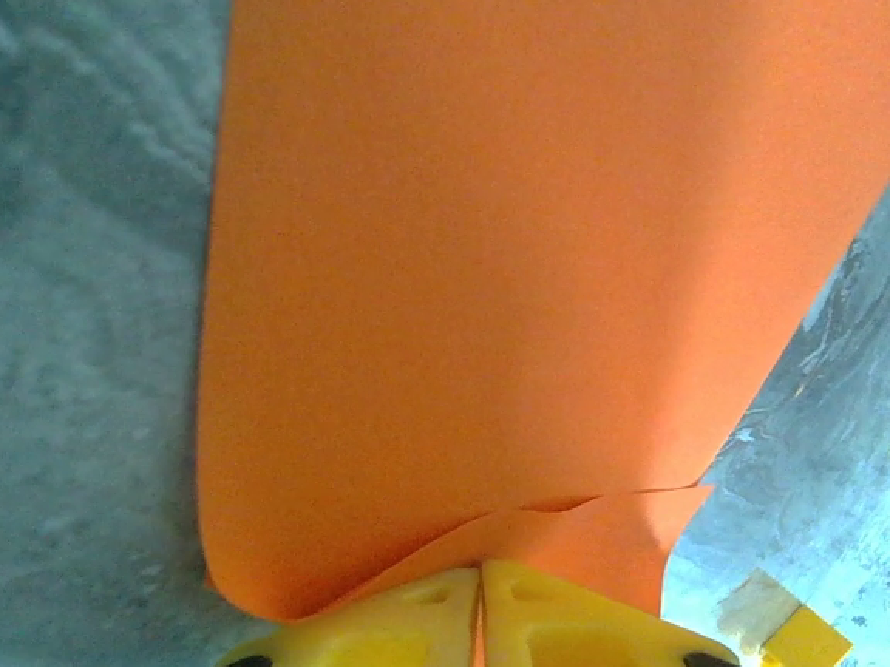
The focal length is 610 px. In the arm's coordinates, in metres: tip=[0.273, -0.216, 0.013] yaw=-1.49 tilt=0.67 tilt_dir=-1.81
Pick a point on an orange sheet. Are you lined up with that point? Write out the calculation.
Orange sheet: pixel (527, 235)
Spot straight below the gripper: (468, 588)
Gap right in the picture: about 0.009 m
Gap up in the picture: about 0.056 m
Picture right, in the arm's axes = (cos(yaw), sin(yaw)) = (cos(-1.49), sin(-1.49)) = (0.081, -0.997)
Picture up, in the arm's axes = (-sin(yaw), cos(yaw)) = (0.997, 0.081)
Move = gap right * picture right + gap up * picture up = 0.009 * (0.081, -0.997) + 0.056 * (0.997, 0.081) = (0.057, -0.004) m
Goal = tip + move = (0.273, -0.216) + (0.057, -0.004) = (0.330, -0.220) m
Length of the move = sqrt(0.057^2 + (-0.004)^2) = 0.057 m
Lined up (within 0.02 m)? 0.057 >= 0.02, so no
